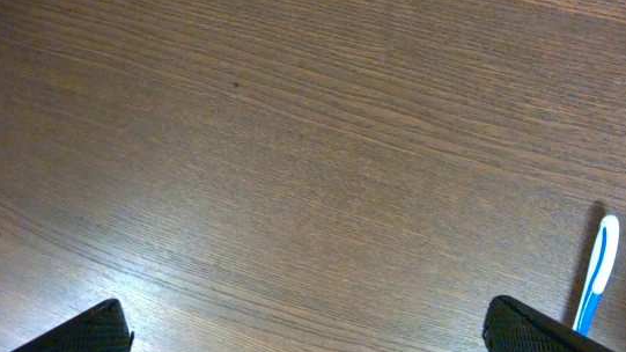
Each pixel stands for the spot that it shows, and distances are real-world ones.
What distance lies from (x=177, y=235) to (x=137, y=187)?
0.170 ft

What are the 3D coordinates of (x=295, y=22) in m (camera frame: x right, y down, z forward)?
(-0.012, -0.105, 0.260)

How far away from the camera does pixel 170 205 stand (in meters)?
0.299

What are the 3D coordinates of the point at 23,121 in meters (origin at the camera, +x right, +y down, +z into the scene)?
(-0.248, -0.047, 0.319)

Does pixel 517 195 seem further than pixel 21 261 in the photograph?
No

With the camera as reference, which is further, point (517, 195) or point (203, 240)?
point (203, 240)

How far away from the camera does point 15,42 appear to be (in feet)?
1.019

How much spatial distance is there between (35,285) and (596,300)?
17.67 inches

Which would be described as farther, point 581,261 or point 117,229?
point 117,229

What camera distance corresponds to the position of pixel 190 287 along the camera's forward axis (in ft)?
1.001

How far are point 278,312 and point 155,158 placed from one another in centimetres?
15.5

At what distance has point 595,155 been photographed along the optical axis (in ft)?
0.759

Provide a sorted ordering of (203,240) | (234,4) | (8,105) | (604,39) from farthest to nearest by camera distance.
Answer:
(8,105), (203,240), (234,4), (604,39)

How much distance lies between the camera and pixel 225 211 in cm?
29.0

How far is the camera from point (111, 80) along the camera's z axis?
29.6 centimetres

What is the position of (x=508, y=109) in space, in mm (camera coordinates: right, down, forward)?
(124, -42, 239)

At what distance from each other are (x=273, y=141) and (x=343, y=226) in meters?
0.079

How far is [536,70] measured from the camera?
0.233 m

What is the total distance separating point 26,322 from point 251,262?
0.243 metres

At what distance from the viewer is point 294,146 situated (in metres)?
0.272

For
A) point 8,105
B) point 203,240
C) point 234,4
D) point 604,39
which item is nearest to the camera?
point 604,39

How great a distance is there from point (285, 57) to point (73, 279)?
0.270m

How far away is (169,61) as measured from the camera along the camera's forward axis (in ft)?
0.931
